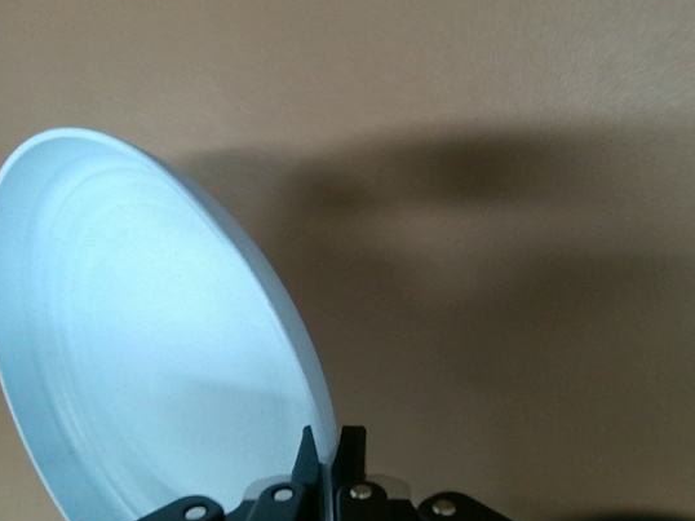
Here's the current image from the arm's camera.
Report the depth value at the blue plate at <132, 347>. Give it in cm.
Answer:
22.2 cm
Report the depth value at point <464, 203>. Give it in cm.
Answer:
22.6 cm
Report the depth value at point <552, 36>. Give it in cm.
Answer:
19.4 cm
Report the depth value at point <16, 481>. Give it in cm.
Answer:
45.9 cm
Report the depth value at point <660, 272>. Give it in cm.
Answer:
19.8 cm
